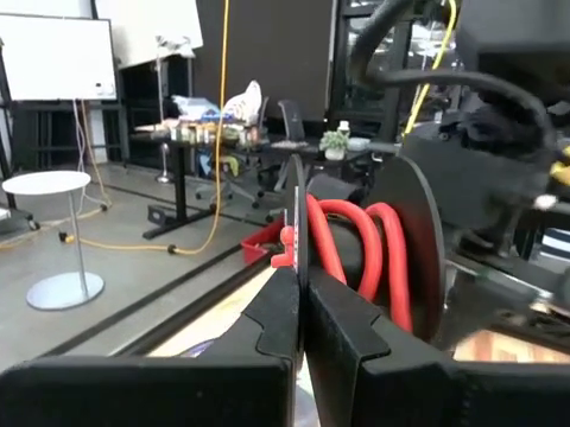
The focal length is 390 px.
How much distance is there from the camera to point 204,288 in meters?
2.325

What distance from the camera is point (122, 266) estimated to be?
8.328ft

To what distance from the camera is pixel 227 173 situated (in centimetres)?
378.1

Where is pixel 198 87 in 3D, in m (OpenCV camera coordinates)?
(-0.886, -1.291, 3.875)

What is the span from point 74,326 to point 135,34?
3.522 metres

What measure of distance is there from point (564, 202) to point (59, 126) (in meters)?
5.000

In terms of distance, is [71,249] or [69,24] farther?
[69,24]

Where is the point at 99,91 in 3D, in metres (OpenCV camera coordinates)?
(-2.140, -1.399, 4.255)

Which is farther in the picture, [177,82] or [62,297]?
[177,82]

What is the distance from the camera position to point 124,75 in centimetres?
478.5

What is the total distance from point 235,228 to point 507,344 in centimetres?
287.2

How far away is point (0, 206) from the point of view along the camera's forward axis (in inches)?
119.24

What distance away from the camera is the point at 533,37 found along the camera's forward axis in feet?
0.519

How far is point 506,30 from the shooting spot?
16.2 cm

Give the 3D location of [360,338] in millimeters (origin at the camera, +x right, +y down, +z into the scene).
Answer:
(12, 21, 64)

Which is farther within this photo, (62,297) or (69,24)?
(69,24)

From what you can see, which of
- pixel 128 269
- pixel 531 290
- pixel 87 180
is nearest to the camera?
pixel 531 290

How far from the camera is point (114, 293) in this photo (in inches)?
86.46

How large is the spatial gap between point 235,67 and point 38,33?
196.8 cm

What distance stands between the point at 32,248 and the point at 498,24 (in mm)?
3209

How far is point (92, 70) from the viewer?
409.8 cm

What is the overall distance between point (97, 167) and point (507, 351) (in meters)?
5.534

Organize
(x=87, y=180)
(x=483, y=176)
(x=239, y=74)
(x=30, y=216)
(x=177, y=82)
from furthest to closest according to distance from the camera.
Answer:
(x=177, y=82) → (x=239, y=74) → (x=30, y=216) → (x=87, y=180) → (x=483, y=176)
